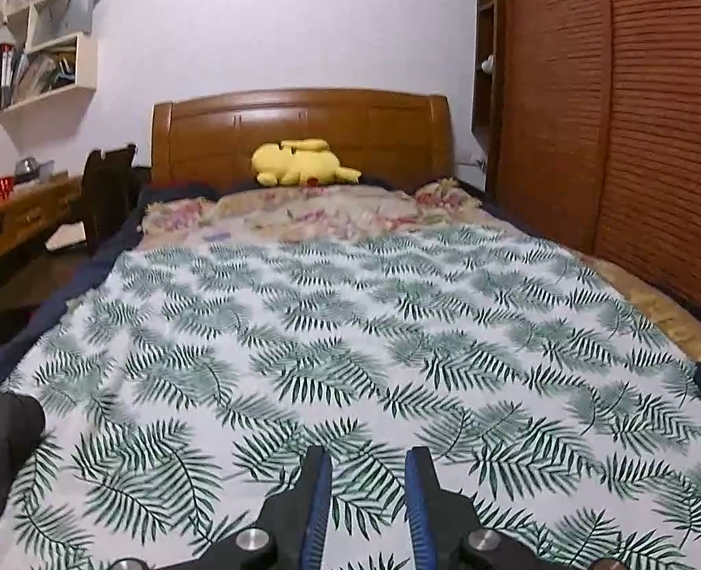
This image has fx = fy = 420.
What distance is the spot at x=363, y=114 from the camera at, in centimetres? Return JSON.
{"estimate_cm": 192.7}

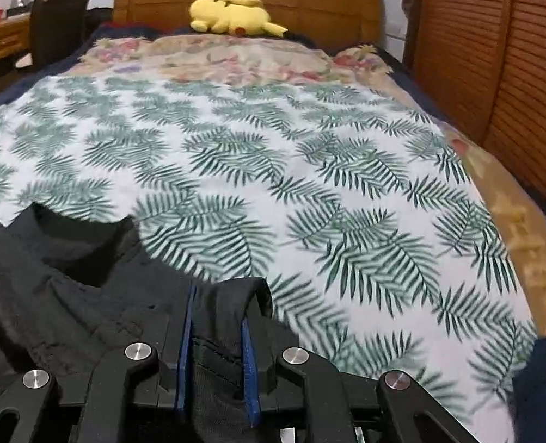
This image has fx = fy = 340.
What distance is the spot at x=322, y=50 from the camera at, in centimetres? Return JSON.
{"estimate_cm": 139.5}

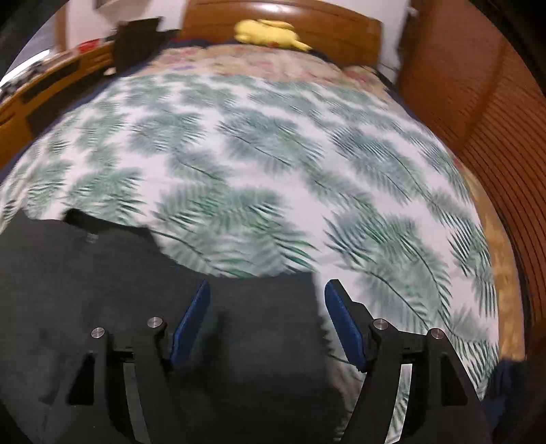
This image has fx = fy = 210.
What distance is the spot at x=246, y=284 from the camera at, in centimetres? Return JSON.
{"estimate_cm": 17.8}

